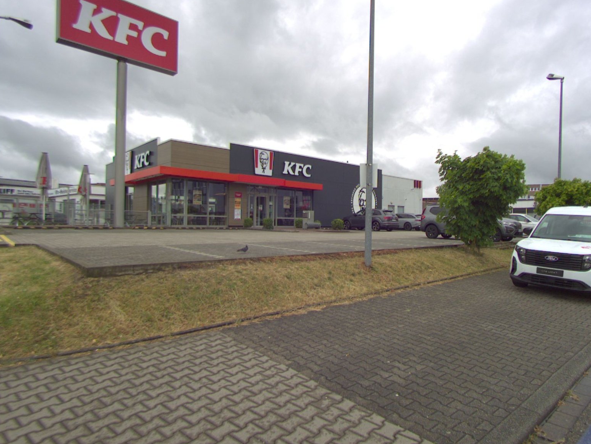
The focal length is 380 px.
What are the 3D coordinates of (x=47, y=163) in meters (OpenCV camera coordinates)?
(-14.84, -3.37, 23.49)

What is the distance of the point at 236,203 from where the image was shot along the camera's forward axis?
87.2 ft

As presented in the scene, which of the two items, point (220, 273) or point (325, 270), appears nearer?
point (220, 273)

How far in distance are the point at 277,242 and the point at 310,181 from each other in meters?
17.9

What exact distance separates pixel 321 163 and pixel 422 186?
15.9 metres

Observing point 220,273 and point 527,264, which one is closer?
point 220,273

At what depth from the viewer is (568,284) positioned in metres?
6.83

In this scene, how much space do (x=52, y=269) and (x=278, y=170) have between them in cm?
2356

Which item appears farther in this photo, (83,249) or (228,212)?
(228,212)

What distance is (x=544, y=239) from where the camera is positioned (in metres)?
7.52

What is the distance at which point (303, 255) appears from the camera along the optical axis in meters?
7.67

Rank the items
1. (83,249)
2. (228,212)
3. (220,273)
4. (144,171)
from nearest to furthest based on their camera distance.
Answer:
(220,273), (83,249), (144,171), (228,212)

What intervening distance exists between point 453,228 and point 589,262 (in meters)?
4.41

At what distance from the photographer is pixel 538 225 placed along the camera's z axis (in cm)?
821

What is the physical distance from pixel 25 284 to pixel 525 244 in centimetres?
850

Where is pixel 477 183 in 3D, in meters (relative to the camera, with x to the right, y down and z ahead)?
(5.05, -1.02, 10.33)

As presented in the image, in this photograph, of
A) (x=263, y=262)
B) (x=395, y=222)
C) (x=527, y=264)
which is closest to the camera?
(x=263, y=262)

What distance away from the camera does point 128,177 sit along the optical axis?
26.3 m

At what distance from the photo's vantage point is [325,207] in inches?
1262

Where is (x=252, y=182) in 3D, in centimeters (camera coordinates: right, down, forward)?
(-301, -269, 2708)

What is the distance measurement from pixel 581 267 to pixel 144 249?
29.2 ft

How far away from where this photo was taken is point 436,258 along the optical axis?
984 centimetres

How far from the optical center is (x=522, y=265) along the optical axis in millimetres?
7451
